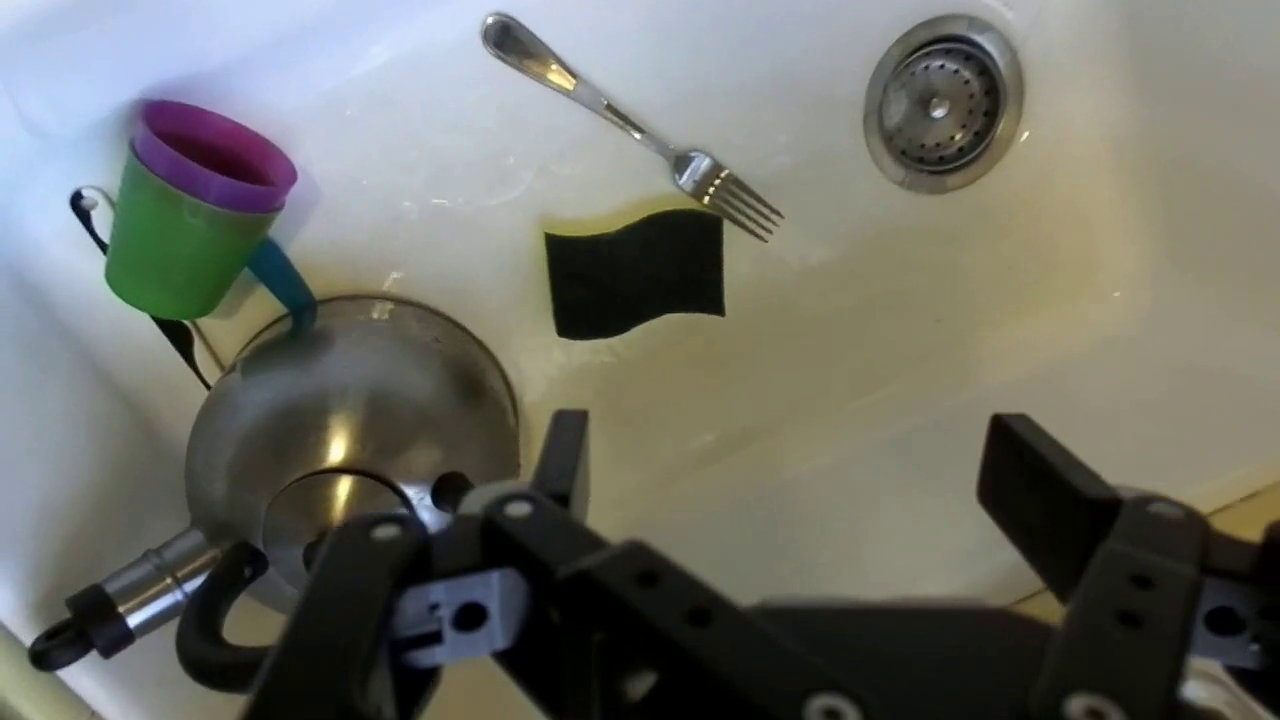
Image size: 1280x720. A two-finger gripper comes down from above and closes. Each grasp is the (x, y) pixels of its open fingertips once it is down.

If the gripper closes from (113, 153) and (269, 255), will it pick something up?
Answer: Yes

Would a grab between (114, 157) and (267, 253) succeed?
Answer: Yes

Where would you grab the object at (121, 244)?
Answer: [[100, 178], [262, 267]]

